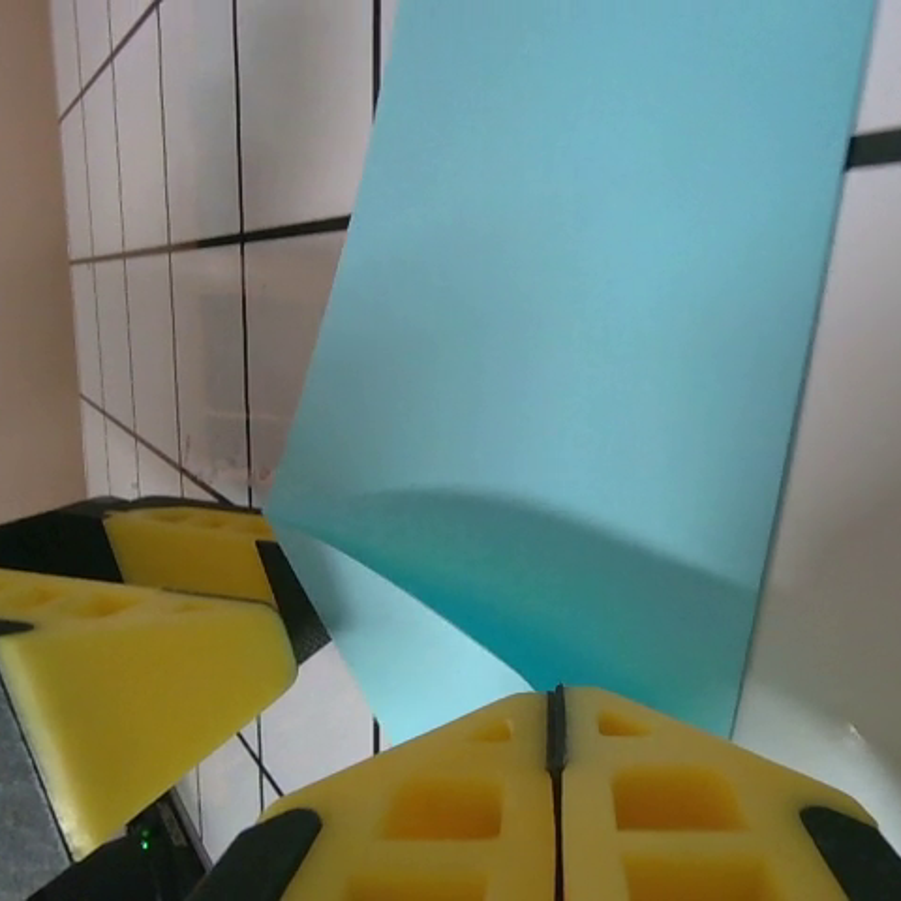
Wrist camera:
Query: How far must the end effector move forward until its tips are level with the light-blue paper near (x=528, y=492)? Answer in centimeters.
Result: I'd say 4.8 centimeters.
